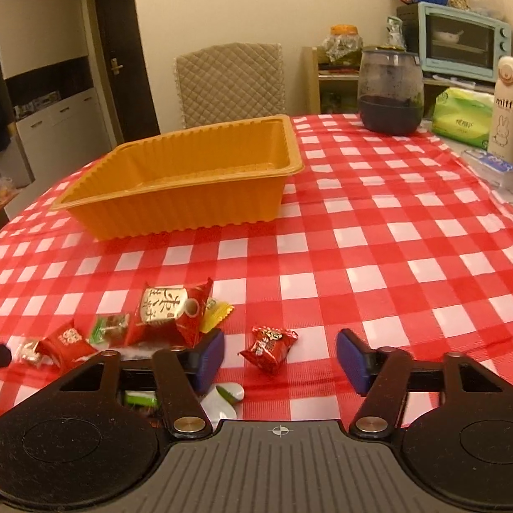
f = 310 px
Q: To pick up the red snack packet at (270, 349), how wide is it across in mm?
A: about 23mm
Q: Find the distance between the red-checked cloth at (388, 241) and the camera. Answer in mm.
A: about 273mm
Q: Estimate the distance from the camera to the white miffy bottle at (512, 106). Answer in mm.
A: about 323mm
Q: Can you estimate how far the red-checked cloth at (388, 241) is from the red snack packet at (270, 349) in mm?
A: about 156mm
